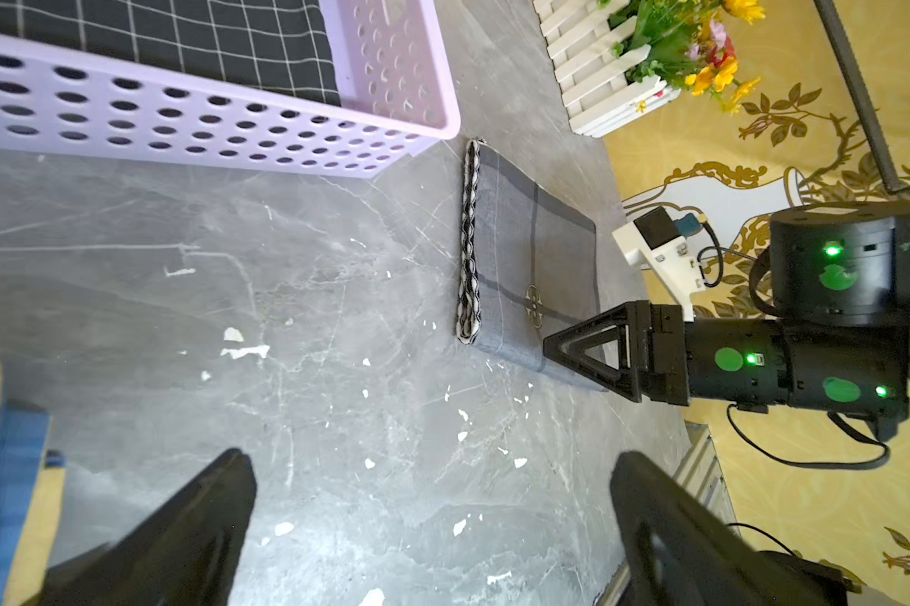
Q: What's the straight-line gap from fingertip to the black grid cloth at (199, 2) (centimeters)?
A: Approximately 22.9 centimetres
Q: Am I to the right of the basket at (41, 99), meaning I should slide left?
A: Yes
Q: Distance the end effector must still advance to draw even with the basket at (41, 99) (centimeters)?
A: Approximately 8.0 centimetres
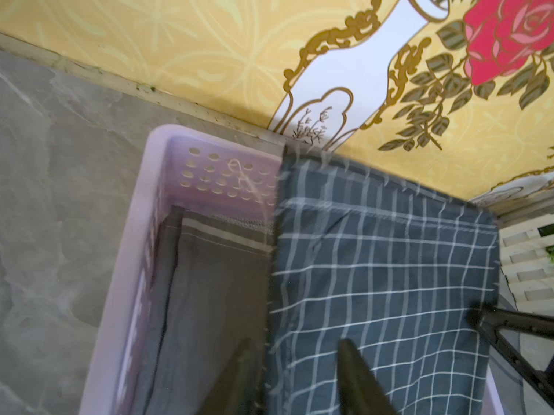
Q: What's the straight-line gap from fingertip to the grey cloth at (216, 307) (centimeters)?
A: Approximately 12.3 centimetres
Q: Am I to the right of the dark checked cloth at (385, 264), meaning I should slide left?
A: No
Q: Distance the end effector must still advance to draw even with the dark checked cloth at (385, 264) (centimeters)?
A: Approximately 7.2 centimetres
